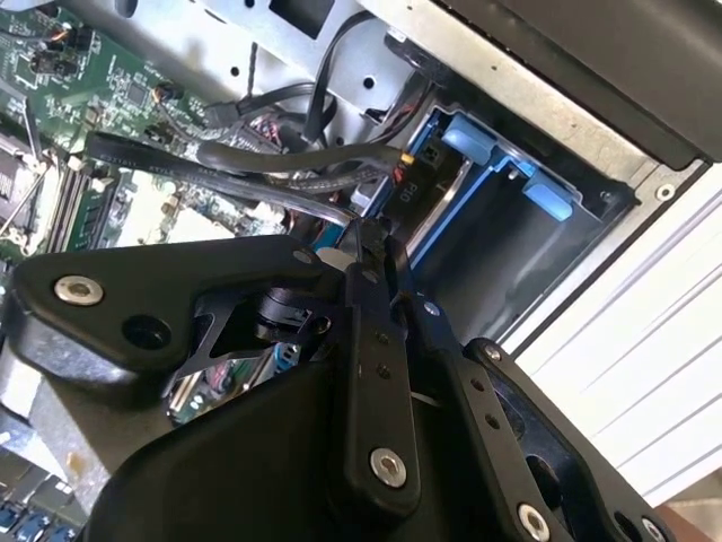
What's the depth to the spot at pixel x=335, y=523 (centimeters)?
6.1 cm.
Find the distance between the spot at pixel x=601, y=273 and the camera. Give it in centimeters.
14.3 cm.
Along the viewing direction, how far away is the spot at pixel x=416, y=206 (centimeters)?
15.5 cm.
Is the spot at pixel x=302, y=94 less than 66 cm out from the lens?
Yes.
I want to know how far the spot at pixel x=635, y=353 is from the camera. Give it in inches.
13.1 in.
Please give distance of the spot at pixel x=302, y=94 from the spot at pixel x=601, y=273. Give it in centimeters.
20.1 cm.
